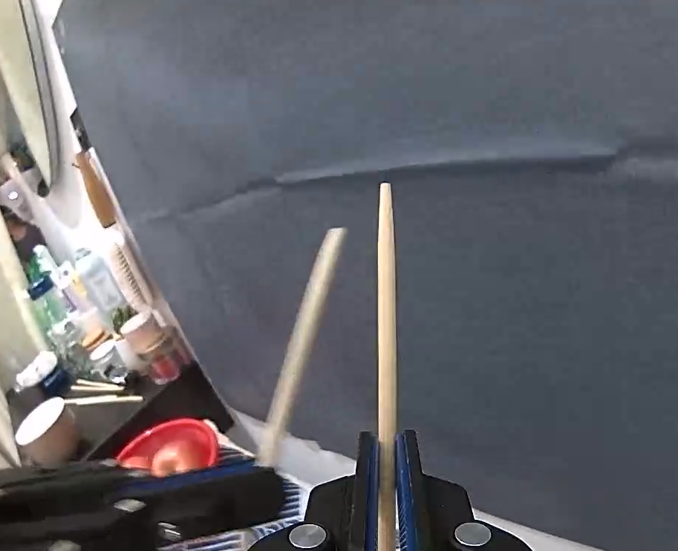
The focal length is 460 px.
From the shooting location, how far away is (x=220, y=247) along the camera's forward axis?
15.89 inches

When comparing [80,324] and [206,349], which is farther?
[80,324]

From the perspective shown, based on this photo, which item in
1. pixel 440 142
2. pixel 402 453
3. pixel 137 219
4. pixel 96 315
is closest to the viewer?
pixel 402 453

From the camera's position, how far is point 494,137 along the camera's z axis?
0.181 metres

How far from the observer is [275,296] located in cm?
37.9

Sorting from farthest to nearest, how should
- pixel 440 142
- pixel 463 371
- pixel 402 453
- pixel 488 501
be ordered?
1. pixel 488 501
2. pixel 463 371
3. pixel 440 142
4. pixel 402 453

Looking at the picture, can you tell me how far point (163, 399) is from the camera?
2.061 feet

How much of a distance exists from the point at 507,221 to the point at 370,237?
8.9cm

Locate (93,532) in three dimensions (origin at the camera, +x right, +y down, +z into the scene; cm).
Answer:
(-6.4, 6.2, 9.0)

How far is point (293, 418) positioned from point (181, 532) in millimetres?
412

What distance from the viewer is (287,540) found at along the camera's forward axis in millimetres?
71

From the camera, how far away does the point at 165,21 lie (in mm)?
294

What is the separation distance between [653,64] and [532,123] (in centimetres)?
5.8

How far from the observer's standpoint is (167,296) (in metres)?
0.593

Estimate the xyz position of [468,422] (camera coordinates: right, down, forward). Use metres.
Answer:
(0.089, 0.101, 0.295)

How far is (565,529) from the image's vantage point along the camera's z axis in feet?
0.929

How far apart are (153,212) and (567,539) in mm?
514

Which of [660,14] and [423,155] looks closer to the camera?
[660,14]

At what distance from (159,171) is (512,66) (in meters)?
0.354

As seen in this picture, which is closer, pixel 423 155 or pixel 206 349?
pixel 423 155

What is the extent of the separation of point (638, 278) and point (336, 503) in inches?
6.11

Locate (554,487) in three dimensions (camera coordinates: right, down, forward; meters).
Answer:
(0.149, 0.145, 0.267)

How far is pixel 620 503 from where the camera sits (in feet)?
0.751
